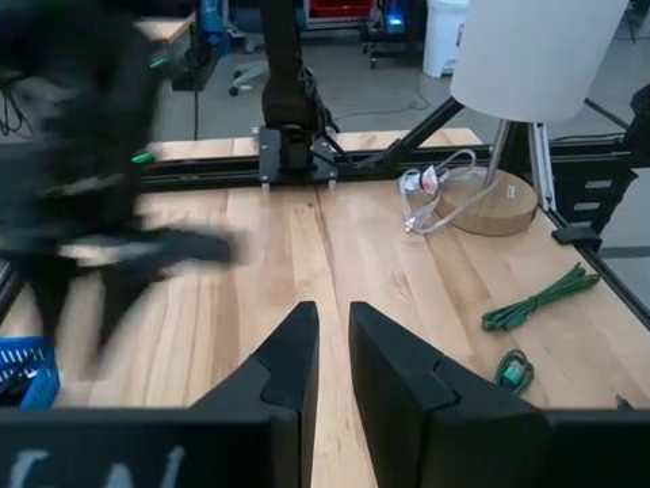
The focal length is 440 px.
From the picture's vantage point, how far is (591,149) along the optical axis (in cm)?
80.0

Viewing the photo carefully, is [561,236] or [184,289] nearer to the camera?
[184,289]

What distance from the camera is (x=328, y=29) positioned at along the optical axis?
4459 mm

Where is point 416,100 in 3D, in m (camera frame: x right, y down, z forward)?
(0.659, -1.043, 3.258)

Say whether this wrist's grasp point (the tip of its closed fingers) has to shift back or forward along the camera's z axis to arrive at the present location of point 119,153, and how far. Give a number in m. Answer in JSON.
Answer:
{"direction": "forward", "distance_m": 0.113}

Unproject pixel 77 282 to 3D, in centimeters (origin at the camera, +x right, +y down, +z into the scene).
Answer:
(-14.9, 2.3, 25.3)

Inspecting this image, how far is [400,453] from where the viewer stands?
0.236 ft

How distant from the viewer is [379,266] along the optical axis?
571 mm

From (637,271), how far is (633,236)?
26.8 cm

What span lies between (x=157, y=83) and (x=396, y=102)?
10.435ft

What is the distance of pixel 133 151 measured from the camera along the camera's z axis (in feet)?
0.766

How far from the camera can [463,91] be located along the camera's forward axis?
1.820ft

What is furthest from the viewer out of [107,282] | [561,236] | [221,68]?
[221,68]

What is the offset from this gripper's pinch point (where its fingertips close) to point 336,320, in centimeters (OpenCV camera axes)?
(0.9, 6.6, 38.7)

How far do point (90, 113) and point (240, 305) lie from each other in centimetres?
32.9

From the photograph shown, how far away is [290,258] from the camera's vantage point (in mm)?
578

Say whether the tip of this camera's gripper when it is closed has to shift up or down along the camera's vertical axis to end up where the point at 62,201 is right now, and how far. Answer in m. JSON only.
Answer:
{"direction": "up", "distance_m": 0.040}

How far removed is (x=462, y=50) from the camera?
0.546 m

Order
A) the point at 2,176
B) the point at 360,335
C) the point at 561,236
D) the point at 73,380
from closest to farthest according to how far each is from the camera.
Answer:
the point at 360,335 < the point at 2,176 < the point at 73,380 < the point at 561,236

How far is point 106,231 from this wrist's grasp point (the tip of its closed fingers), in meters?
0.169

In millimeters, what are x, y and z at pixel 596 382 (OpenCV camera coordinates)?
(266, 137, 444)

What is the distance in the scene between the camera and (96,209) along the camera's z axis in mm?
212

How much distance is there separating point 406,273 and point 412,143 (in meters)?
0.249

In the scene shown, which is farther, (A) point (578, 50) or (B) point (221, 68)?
(B) point (221, 68)

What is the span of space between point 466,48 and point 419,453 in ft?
1.854

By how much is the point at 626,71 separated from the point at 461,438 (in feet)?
15.007
